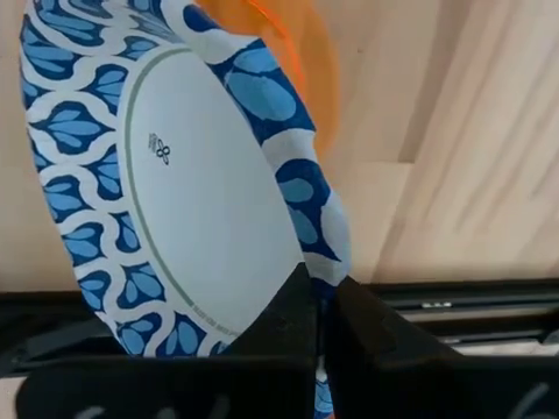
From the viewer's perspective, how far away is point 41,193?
0.748 feet

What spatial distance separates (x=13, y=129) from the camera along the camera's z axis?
205mm

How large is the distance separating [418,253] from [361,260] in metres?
0.050

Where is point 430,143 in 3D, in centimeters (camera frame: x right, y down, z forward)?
(10.2, -4.4, 25.3)

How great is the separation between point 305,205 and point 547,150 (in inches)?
10.79

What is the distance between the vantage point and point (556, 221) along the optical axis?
31.9cm

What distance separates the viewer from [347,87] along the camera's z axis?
8.74 inches

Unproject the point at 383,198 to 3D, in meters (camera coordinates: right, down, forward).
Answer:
(0.076, -0.008, 0.272)

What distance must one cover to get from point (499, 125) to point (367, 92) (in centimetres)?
10.1

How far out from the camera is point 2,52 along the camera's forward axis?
0.184 meters

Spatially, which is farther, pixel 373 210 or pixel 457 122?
pixel 373 210

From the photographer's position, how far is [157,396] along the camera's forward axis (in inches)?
1.38

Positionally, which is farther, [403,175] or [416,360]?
[403,175]

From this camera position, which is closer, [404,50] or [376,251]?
[404,50]

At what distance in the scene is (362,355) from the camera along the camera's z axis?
6.4 centimetres

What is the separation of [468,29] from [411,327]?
210 mm

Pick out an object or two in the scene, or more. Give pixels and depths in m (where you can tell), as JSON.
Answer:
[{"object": "blue-and-white plate", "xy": [210, 185]}, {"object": "orange plate", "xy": [304, 52], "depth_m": 0.206}]

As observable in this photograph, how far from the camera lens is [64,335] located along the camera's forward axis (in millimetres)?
267
